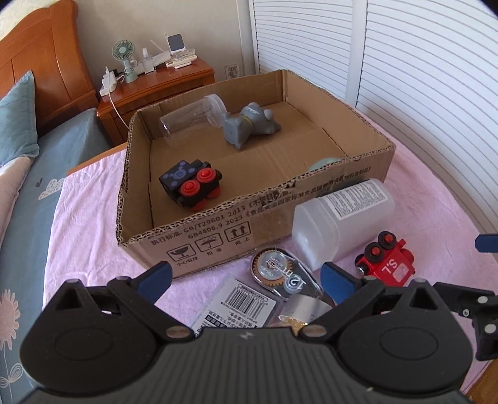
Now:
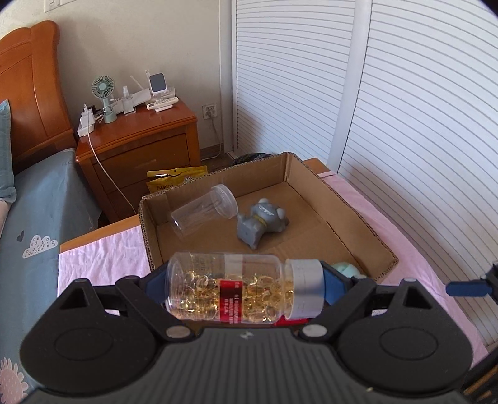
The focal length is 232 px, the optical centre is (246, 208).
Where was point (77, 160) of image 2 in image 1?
[97, 115]
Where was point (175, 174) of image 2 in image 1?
hidden
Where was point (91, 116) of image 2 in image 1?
[113, 77]
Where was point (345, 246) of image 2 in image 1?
[342, 151]
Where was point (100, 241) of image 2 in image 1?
[101, 160]
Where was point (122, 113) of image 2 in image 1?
[143, 74]
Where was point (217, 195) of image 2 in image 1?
[207, 102]
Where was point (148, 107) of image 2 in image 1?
[168, 65]
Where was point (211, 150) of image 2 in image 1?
hidden
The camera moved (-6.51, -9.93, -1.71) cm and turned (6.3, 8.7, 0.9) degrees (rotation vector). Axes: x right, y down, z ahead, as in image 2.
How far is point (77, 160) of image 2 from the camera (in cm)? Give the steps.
Same point in image 1: (97, 115)
Lens distortion: too large to triangulate
Depth by eye ≈ 64.5 cm
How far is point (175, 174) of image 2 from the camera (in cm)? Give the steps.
Same point in image 1: hidden, so can't triangulate
Depth by eye ≈ 87.7 cm
